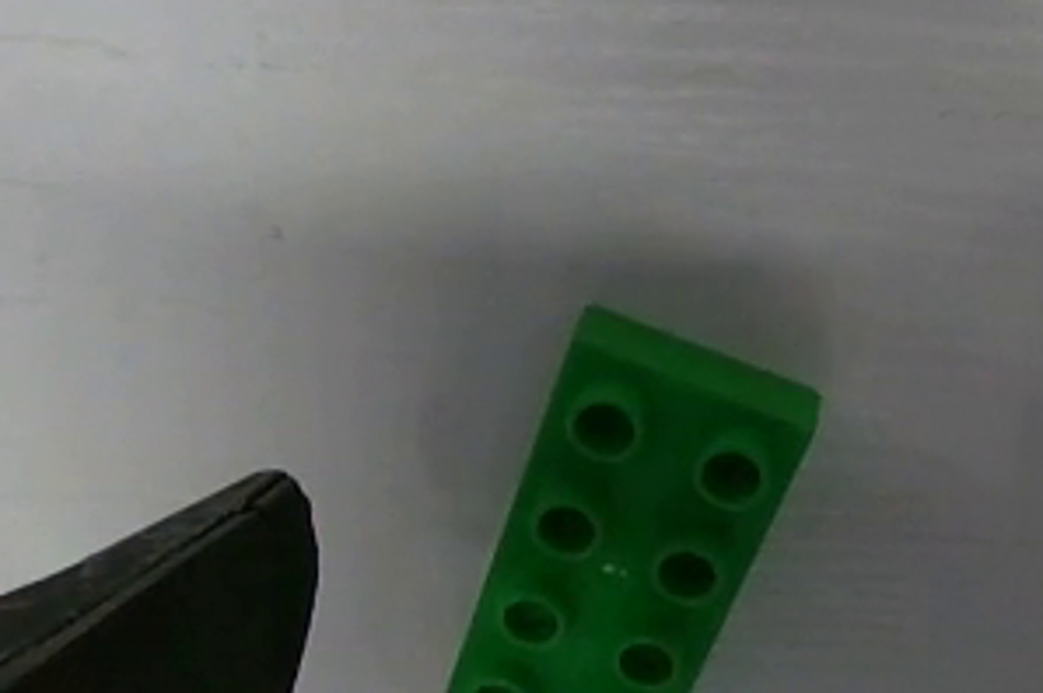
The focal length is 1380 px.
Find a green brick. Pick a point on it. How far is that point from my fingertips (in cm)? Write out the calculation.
Where the fingertips would meet: at (683, 511), depth ≈ 14.9 cm
Green brick: at (670, 446), depth ≈ 16.9 cm
Forward = object depth - fingertip depth = 16.9 - 14.9 = 2.0 cm
Right of the fingertips ≈ -0.2 cm
Down from the fingertips ≈ -0.6 cm
Distance = sqrt(forward^2 + right^2 + down^2) = sqrt(2.0^2 + (-0.2)^2 + (-0.6)^2) = 2.1 cm
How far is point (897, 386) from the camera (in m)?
0.17
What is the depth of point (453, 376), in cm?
18.0
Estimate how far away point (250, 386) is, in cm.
18.4
